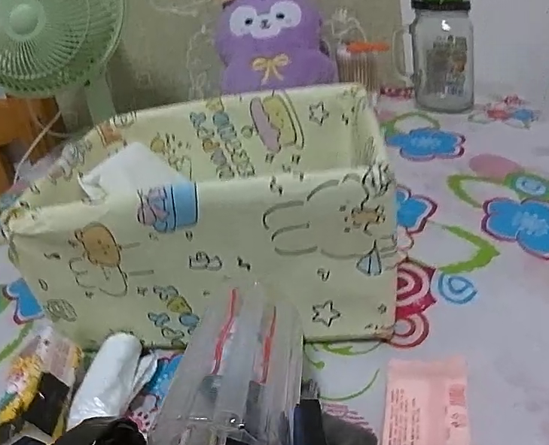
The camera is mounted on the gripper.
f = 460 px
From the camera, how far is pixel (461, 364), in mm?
209 mm
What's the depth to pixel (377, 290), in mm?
213 mm
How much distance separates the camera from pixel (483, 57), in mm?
620 mm
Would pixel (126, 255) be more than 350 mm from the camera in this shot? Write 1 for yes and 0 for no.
0
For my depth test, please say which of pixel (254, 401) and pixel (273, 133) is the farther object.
pixel (273, 133)
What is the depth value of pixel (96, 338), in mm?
246 mm
